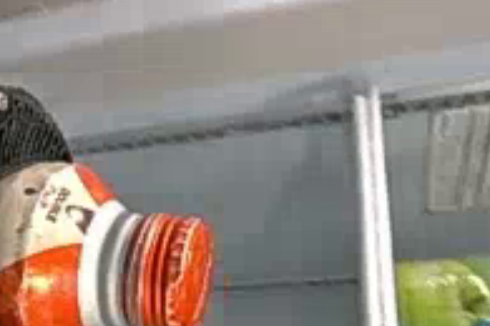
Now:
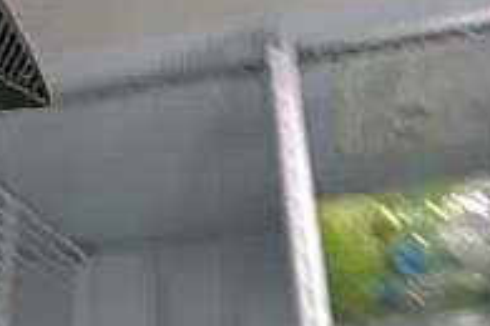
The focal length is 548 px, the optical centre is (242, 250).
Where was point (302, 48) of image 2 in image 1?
[392, 98]
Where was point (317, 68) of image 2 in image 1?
[407, 120]
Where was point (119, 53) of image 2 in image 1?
[200, 97]
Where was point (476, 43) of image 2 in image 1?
out of view
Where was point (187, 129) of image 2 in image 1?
[265, 176]
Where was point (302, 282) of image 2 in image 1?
out of view
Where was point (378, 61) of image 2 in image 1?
[475, 114]
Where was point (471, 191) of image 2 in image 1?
out of view
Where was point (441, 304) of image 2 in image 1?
out of view
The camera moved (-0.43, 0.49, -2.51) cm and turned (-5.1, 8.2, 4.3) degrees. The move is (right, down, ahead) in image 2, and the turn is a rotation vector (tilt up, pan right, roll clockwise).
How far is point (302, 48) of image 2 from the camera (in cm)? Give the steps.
In image 1: (392, 98)
Lens distortion: small
Without the rotation = (392, 98) rotated by (5.1, -8.2, -4.3) degrees = (300, 41)
Shift in y = 41 - 48 = -7 px, too small to triangulate
Depth by eye ~ 37.7 cm
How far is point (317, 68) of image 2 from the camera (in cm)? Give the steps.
In image 1: (407, 120)
Lens distortion: small
Without the rotation = (407, 120) rotated by (5.1, -8.2, -4.3) degrees = (316, 63)
Shift in y = 63 - 68 = -5 px, too small to triangulate
Depth by eye ~ 39.8 cm
